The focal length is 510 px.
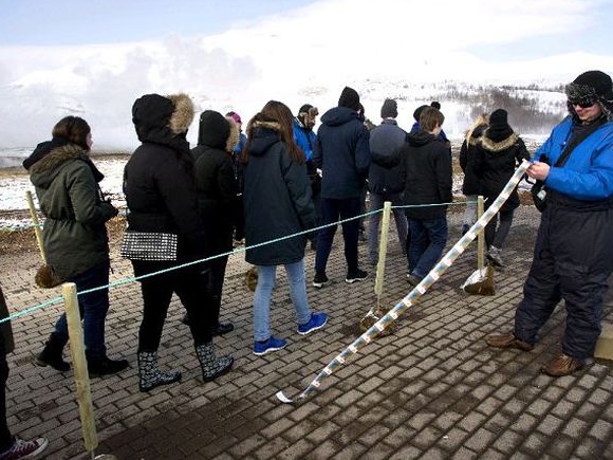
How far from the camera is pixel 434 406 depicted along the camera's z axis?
3.66 m

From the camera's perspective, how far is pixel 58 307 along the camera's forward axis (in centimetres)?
596

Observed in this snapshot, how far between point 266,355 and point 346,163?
2468 millimetres

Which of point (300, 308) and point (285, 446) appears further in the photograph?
point (300, 308)

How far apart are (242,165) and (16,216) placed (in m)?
8.96

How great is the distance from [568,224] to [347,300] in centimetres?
265

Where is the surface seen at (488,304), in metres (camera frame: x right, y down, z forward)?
(2.02, 0.82, 5.62)

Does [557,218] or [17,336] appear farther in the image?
[17,336]

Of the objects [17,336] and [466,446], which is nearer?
[466,446]

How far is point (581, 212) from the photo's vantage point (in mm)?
3743

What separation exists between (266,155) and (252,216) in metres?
0.53

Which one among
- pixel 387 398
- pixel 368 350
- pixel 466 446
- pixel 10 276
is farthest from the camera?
pixel 10 276

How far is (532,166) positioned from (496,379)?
5.54 feet

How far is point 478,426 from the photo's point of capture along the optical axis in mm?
3408

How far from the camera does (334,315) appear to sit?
542cm

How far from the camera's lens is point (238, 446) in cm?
329

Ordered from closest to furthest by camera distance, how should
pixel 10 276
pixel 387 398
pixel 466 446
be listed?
pixel 466 446 < pixel 387 398 < pixel 10 276

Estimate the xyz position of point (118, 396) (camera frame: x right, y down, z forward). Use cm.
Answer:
(-144, 128, 396)

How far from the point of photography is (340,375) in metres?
4.12

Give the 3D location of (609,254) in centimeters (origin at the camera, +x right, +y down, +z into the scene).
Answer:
(228, 18, 380)

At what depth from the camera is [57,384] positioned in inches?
165

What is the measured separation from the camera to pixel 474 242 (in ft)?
25.7

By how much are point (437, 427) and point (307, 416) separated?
89cm
